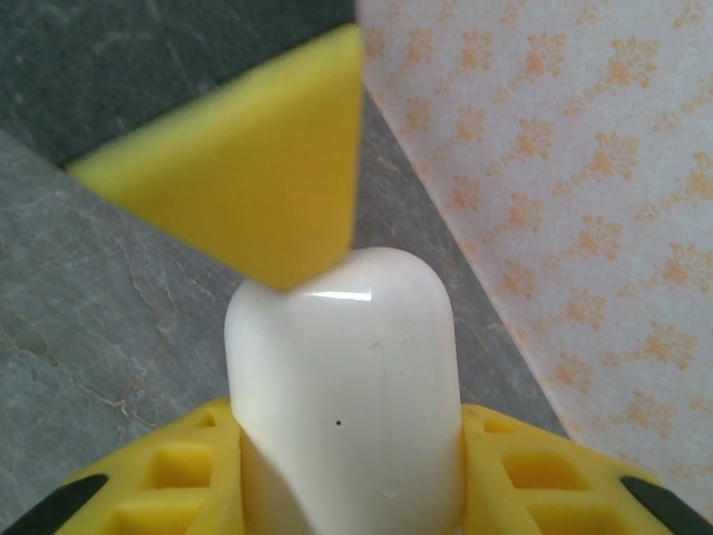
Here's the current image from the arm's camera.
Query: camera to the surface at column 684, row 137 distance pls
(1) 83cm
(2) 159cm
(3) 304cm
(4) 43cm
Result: 4
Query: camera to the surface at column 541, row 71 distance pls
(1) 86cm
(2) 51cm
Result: 2
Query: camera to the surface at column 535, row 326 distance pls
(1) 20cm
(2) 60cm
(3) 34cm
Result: 2
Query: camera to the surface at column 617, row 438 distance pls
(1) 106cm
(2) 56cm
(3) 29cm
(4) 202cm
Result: 2
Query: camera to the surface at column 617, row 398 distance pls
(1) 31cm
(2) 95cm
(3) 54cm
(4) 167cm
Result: 3
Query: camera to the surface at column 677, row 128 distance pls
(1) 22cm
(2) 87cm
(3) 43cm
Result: 3
